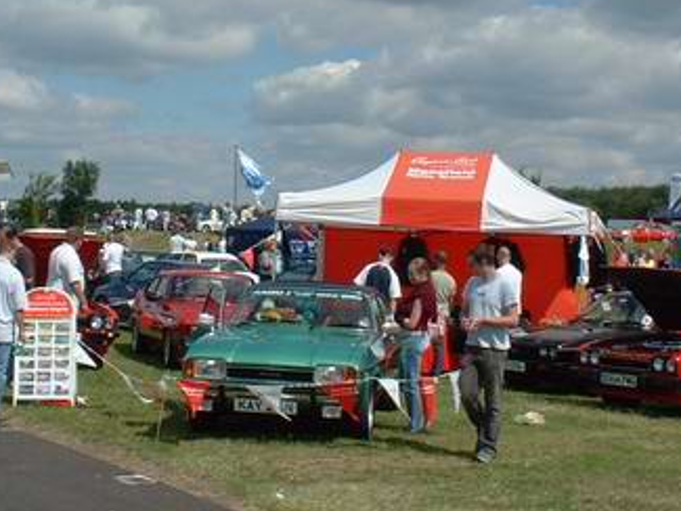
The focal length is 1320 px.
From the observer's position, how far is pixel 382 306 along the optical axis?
1348 cm

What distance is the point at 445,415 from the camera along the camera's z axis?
14.2 m

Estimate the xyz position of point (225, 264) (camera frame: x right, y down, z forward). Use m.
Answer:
(-2.15, 0.18, 24.63)

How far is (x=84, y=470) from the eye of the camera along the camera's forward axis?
9973 millimetres

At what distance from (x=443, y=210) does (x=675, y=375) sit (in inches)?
251

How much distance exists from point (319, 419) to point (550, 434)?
8.89 feet

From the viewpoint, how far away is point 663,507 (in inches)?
373

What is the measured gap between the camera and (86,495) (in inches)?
353

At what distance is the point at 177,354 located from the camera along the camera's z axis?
17909 mm

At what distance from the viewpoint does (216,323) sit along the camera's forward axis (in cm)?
1374

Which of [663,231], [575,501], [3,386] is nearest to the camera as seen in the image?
[575,501]

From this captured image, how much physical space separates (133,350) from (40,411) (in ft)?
21.9

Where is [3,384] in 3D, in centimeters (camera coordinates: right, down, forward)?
(-324, 124, 1261)

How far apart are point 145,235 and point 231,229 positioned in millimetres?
35884

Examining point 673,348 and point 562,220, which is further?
point 562,220

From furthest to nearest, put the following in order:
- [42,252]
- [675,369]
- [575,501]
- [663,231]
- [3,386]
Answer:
1. [663,231]
2. [42,252]
3. [675,369]
4. [3,386]
5. [575,501]

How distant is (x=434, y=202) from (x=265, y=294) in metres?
7.64

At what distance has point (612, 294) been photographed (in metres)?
18.3

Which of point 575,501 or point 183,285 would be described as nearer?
point 575,501

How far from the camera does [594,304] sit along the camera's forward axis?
18.3 m

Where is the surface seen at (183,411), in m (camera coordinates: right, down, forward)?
(-1.60, 1.58, 13.42)

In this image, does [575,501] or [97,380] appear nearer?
[575,501]

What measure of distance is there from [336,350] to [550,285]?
11372mm
